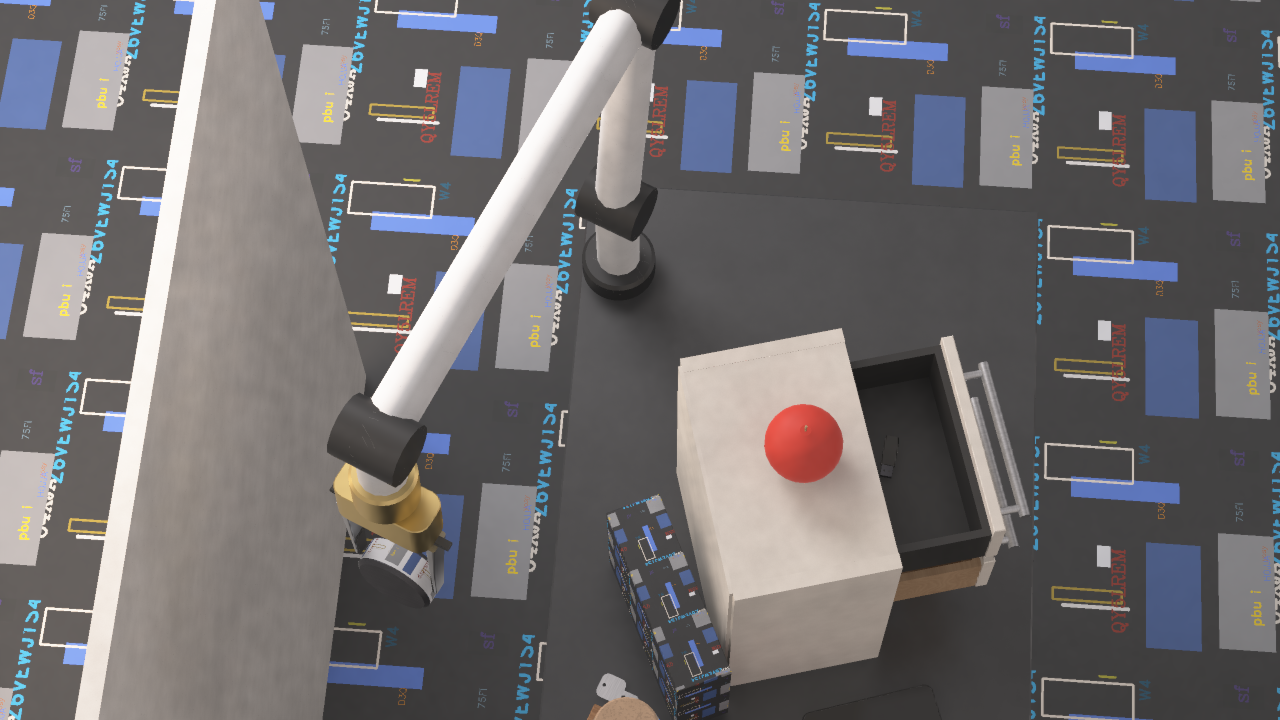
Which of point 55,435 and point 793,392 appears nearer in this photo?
point 793,392

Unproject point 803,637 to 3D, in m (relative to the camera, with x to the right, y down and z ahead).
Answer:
(0.167, 0.283, 2.563)

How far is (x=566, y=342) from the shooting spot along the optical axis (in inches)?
140.34

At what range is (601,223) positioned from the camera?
2702 mm

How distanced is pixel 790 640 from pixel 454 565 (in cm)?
96.3

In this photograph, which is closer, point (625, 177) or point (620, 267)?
point (625, 177)

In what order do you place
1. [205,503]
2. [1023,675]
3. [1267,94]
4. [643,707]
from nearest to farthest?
[643,707] < [205,503] < [1023,675] < [1267,94]

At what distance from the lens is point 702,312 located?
285.1cm

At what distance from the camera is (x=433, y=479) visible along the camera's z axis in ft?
11.436

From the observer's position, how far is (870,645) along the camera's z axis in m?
2.643

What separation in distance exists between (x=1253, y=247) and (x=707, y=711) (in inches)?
54.34

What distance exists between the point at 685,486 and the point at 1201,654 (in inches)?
40.27

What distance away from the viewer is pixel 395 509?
235.6 centimetres

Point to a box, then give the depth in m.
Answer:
(668, 611), 2.547 m

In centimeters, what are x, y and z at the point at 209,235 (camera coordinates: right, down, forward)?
(-41.9, -12.1, 244.3)

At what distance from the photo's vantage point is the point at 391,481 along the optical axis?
2.272 meters

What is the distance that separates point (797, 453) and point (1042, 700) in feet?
3.623

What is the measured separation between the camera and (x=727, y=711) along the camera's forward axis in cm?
266.3
